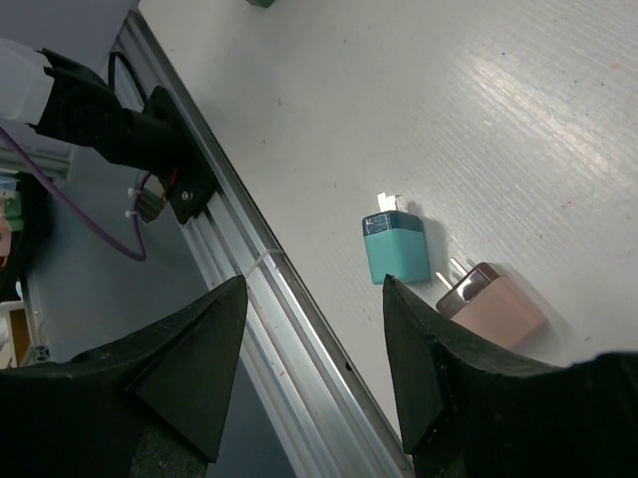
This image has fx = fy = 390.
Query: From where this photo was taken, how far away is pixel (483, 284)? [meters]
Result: 0.219
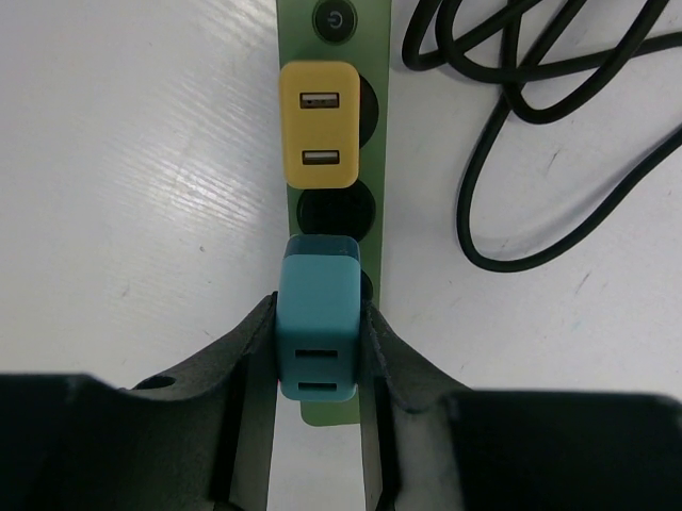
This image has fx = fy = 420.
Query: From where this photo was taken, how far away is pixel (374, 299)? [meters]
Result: 0.219
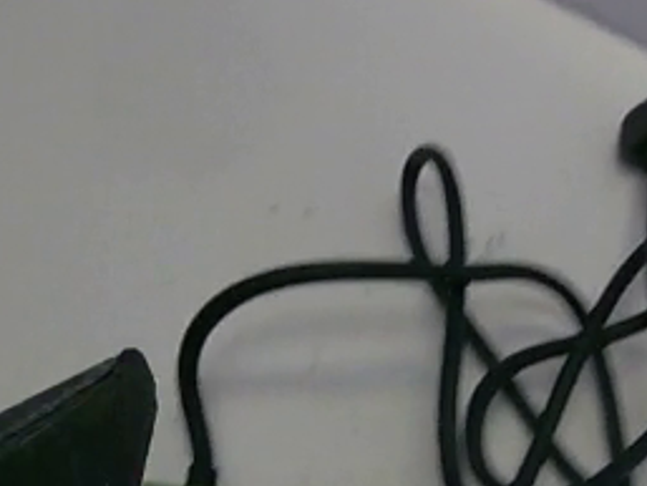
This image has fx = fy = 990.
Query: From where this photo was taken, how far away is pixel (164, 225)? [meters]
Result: 0.376
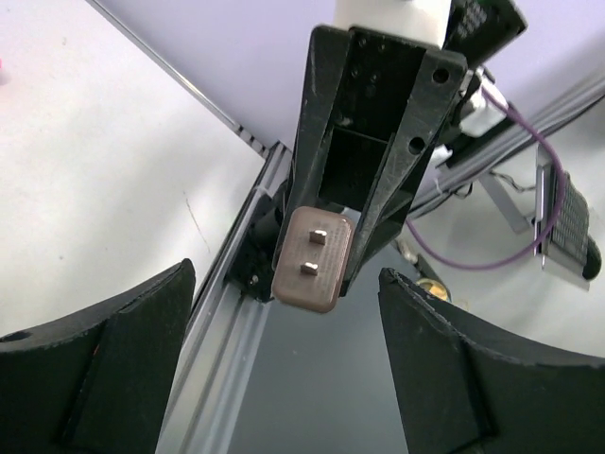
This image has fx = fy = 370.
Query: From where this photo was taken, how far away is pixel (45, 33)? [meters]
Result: 0.494
